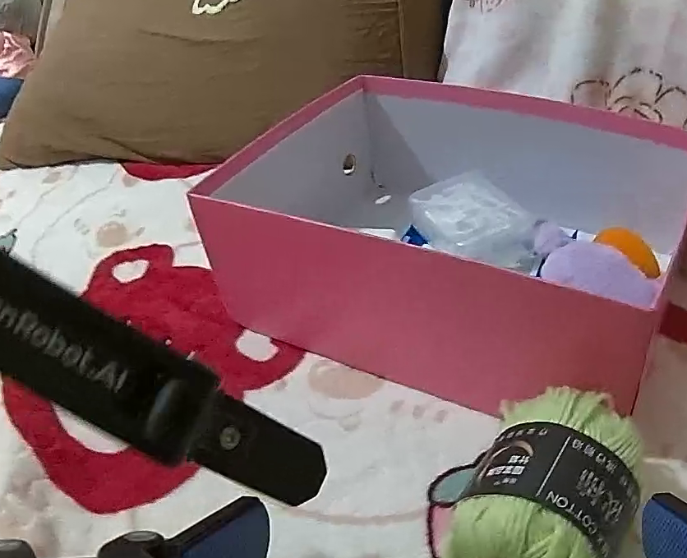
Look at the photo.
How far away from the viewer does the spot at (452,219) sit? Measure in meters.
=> The camera sees the spot at (452,219) at a depth of 0.416 m.
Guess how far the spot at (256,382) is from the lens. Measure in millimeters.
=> The range from the camera to the spot at (256,382) is 386 mm.
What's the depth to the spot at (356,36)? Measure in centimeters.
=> The distance between the lens and the spot at (356,36) is 52.4 cm.
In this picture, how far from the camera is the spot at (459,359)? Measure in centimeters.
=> The camera sees the spot at (459,359) at a depth of 32.1 cm.
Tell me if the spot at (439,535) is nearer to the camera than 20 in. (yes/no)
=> yes
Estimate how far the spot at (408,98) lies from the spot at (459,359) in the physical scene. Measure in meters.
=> The segment joining the spot at (459,359) and the spot at (408,98) has a length of 0.247 m.
